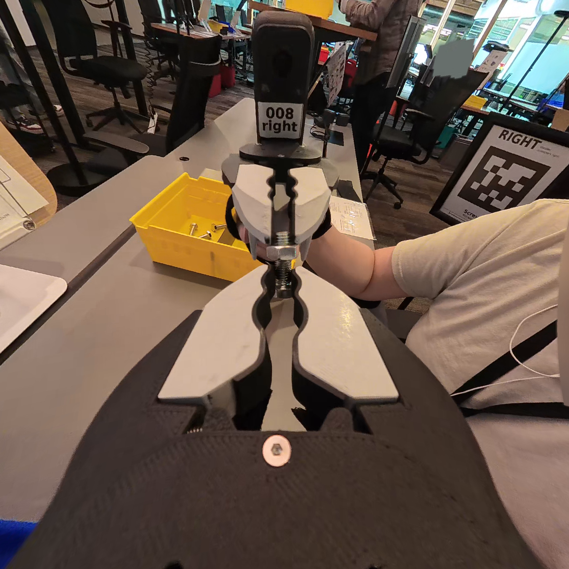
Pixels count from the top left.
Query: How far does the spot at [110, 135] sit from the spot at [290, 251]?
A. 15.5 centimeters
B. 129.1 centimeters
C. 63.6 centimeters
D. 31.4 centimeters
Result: B
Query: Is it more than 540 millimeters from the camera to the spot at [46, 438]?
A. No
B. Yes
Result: A
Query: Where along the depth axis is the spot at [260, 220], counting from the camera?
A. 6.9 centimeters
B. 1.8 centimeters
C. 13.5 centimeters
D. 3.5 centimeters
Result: C
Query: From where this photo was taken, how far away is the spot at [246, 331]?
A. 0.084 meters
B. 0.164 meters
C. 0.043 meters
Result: A
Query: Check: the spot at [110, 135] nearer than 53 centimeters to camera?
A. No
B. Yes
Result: A
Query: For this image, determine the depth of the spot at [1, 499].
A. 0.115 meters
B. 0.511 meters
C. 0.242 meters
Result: C
